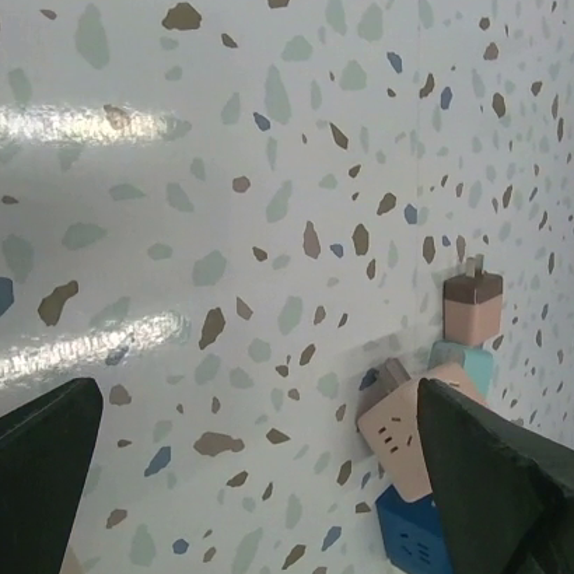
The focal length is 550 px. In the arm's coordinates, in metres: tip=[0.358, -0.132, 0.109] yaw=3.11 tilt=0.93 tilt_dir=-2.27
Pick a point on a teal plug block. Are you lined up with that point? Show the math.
Teal plug block: pixel (478, 361)
Where the gripper would land if lowered vertically: (107, 327)
Error right in the picture ~ 0.255 m
Error up in the picture ~ -0.056 m
Picture right, in the arm's axes = (cos(yaw), sin(yaw)) = (cos(3.11), sin(3.11)) = (-1.000, 0.032)
Picture up, in the arm's axes = (-sin(yaw), cos(yaw)) = (-0.032, -1.000)
Move = error right * picture right + error up * picture up = 0.255 * (-1.000, 0.032) + (-0.056) * (-0.032, -1.000) = (-0.253, 0.064) m
New position = tip + move = (0.358, -0.132) + (-0.253, 0.064) = (0.105, -0.068) m
Length of the move = sqrt((-0.253)**2 + 0.064**2) = 0.261 m
Lined up (within 0.02 m)? 0.261 >= 0.02, so no
